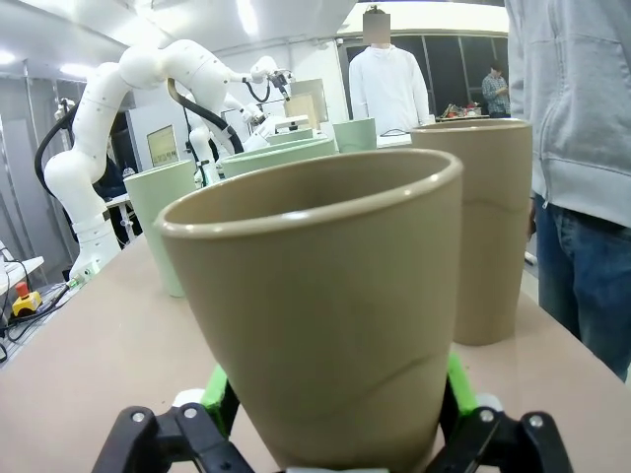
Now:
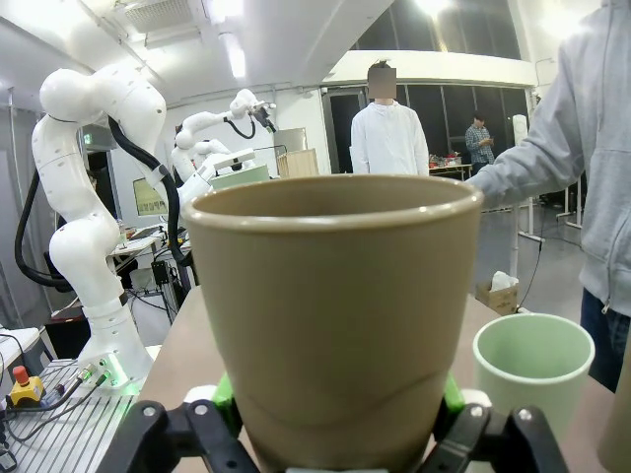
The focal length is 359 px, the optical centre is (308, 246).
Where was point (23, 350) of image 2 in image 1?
[27, 272]
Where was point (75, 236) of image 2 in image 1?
[65, 165]
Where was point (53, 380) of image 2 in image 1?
[51, 295]
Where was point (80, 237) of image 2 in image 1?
[69, 166]
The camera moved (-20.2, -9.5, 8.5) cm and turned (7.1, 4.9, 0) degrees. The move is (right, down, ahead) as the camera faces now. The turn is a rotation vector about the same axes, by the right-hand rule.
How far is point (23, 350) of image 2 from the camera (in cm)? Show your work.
In image 1: (27, 272)
Lens distortion: too large to triangulate
Depth ≈ 70.9 cm
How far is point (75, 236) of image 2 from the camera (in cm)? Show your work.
In image 1: (65, 165)
Lens distortion: too large to triangulate
Depth ≈ 64.6 cm
